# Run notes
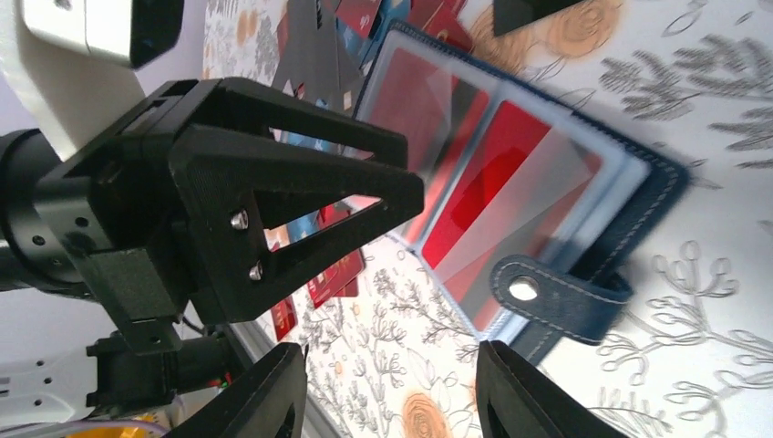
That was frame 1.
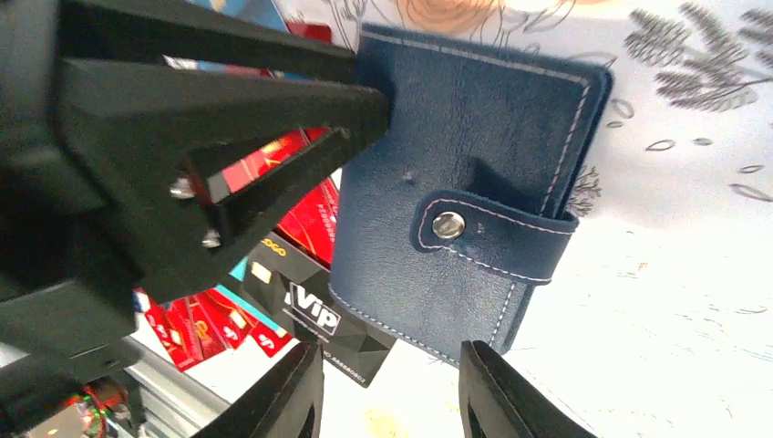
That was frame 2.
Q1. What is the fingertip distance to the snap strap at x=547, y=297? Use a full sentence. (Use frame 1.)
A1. The gap between the jaw tips and the snap strap at x=547, y=297 is about 6.5 cm.

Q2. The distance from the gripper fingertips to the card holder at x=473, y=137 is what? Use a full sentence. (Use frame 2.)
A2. The gap between the jaw tips and the card holder at x=473, y=137 is about 6.5 cm.

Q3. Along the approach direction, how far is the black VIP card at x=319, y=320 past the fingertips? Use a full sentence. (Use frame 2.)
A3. The forward offset of the black VIP card at x=319, y=320 from the gripper's fingertips along the gripper's axis is 8.2 cm.

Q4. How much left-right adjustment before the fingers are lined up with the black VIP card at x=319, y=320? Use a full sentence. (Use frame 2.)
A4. Seen from the wrist camera, the black VIP card at x=319, y=320 is offset from the fingertips by 3.8 cm to the left.

